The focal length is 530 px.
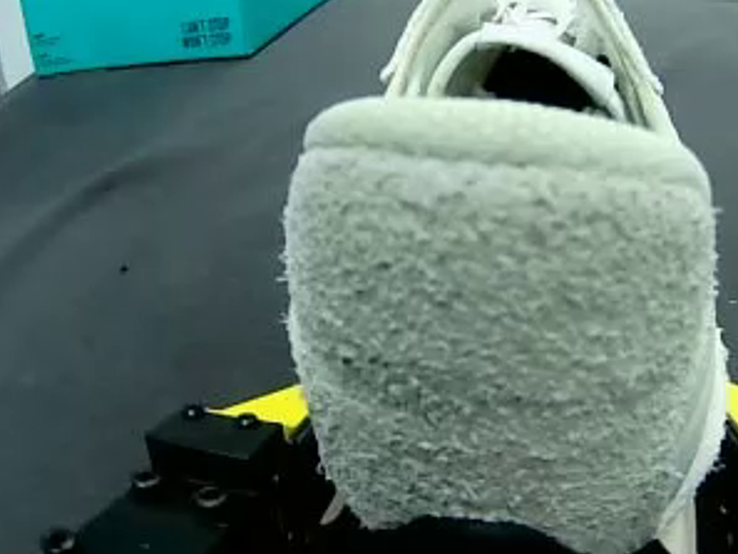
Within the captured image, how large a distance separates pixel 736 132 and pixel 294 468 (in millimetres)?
306

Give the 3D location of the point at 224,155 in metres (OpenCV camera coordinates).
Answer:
(-0.083, -0.064, 0.283)

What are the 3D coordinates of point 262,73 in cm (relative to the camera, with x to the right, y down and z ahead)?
(-8.9, -15.0, 38.0)

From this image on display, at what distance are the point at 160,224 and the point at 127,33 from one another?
0.294 metres

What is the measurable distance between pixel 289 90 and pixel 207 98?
0.207ft

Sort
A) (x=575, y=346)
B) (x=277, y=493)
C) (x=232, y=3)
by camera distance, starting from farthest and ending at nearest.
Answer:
1. (x=232, y=3)
2. (x=277, y=493)
3. (x=575, y=346)

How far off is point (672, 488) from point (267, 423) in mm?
61

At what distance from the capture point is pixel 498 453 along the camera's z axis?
2.43 inches

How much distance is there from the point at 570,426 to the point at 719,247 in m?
0.174

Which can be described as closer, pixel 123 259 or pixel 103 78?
pixel 123 259

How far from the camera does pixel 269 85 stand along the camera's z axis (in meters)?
0.356

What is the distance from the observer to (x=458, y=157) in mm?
53

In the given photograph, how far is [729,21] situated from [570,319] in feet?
2.031

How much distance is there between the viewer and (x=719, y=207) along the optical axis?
0.201 m

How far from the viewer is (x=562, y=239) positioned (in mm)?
52

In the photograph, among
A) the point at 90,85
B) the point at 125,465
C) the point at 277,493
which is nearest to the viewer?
the point at 277,493

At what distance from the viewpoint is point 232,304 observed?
0.195 m

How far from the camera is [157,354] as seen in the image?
18.0 centimetres

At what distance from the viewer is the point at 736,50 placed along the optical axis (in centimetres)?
36.3

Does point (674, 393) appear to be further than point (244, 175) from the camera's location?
No

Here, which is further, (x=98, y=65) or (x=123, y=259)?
(x=98, y=65)

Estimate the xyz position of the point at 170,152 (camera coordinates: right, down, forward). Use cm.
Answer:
(-12.2, -6.7, 29.3)

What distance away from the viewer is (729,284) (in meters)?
0.166
